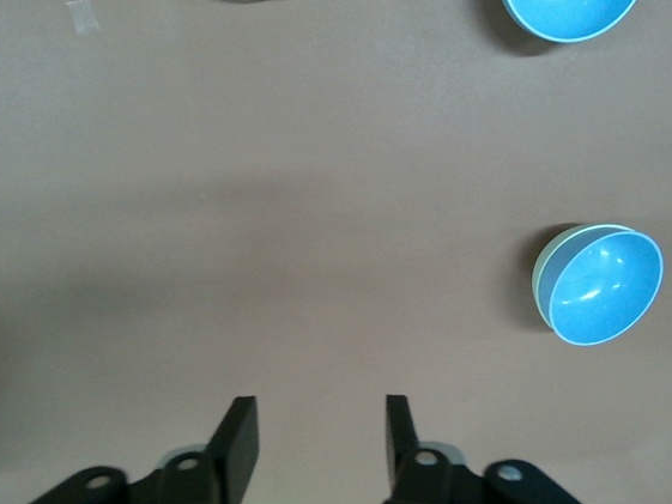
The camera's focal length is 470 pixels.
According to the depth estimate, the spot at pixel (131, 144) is 48.6 centimetres from the camera.
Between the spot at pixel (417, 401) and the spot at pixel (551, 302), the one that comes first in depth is the spot at pixel (551, 302).
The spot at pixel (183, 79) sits 46.7 centimetres from the camera.
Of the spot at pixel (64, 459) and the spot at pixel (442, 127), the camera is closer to the spot at pixel (442, 127).
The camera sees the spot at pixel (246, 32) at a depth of 45.4 centimetres.
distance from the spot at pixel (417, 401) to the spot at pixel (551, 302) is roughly 21.9 centimetres
